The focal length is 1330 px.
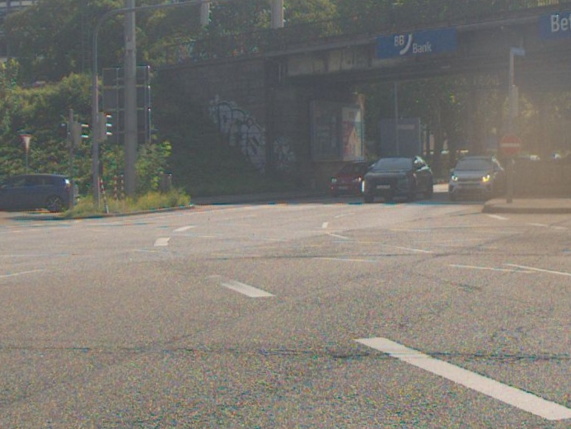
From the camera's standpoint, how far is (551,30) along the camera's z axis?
47845 millimetres

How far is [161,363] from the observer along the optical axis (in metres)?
9.15

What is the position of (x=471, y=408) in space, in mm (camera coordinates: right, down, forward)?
(1010, 1002, 7244)

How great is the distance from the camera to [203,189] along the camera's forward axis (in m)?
59.3

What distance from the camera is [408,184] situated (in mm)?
47720

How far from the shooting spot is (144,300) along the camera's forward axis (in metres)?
12.8

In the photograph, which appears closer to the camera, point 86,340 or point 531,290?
point 86,340

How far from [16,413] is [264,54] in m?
56.5

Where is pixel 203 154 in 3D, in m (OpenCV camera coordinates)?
(-3.94, -2.77, 64.96)

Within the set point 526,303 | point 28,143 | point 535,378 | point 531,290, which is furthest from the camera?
point 28,143

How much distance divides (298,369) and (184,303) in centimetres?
412

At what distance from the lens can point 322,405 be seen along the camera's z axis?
7.45m

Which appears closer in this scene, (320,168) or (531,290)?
(531,290)

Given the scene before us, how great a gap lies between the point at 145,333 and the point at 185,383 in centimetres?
228

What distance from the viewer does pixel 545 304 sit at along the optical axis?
1144 cm

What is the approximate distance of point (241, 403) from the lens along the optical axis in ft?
25.2

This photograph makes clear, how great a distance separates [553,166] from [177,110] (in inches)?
1068

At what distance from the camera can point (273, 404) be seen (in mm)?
7593

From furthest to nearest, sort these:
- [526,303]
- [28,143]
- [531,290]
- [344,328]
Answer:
1. [28,143]
2. [531,290]
3. [526,303]
4. [344,328]

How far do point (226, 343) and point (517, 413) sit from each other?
309 cm

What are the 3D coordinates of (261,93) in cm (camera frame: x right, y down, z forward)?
(-113, -553, 6388)

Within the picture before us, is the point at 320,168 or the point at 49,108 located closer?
the point at 320,168

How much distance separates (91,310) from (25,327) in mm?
1062
